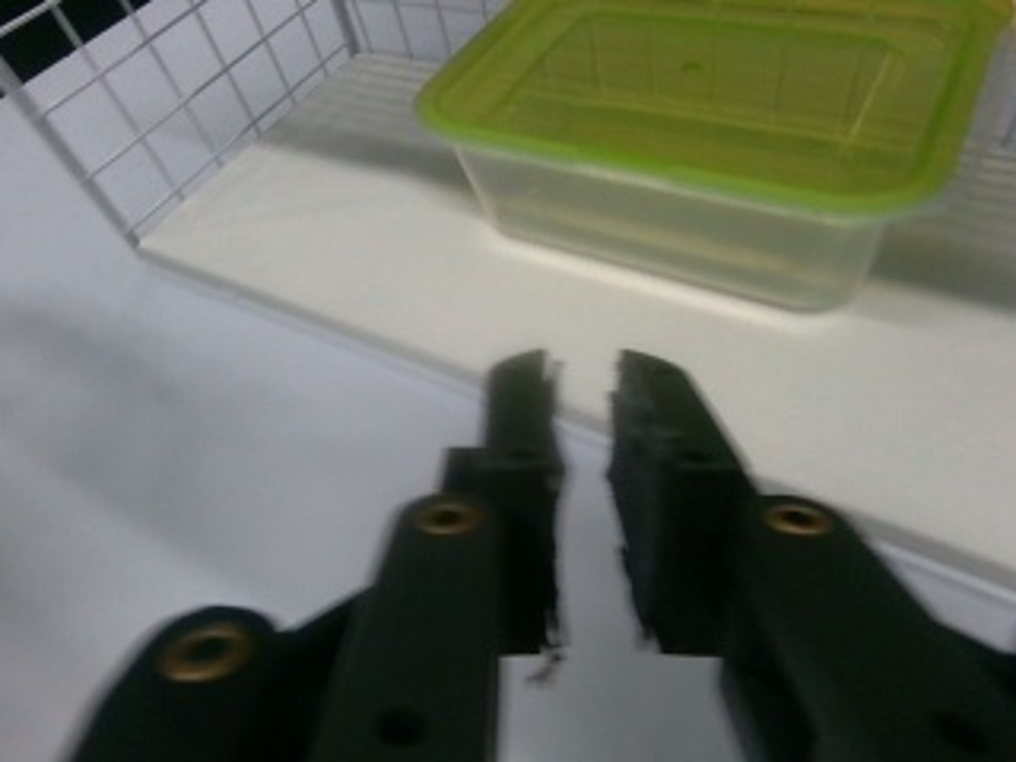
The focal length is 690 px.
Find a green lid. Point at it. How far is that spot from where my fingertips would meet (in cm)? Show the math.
Where the fingertips would meet: pixel (567, 420), depth ≈ 11.2 cm
Green lid: pixel (715, 80), depth ≈ 24.9 cm
Ahead = object depth - fingertip depth = 24.9 - 11.2 = 13.7 cm
Right of the fingertips ≈ 6.5 cm
Down from the fingertips ≈ -11.5 cm
Distance = √(ahead² + right² + down²) = √(13.7² + 6.5² + (-11.5)²) = 19.0 cm
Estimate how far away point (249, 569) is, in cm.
19.9
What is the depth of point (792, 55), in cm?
23.5
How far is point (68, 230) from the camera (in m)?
0.322
